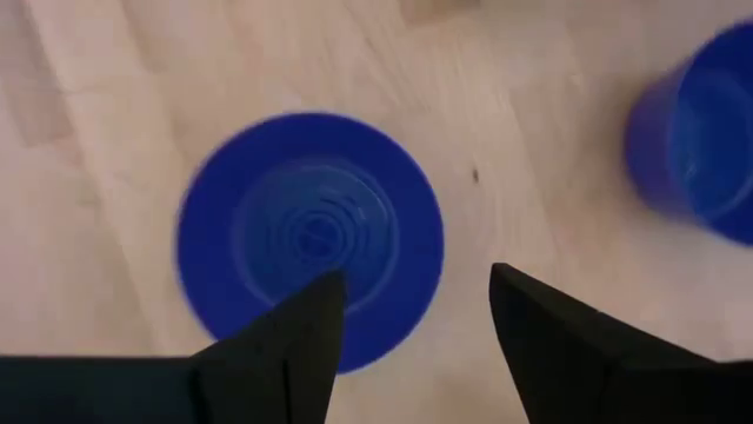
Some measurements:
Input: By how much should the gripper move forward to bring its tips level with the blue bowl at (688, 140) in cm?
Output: about 13.7 cm
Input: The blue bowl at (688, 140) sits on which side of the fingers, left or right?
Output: right
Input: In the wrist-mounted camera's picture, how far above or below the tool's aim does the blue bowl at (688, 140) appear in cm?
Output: 1.7 cm up
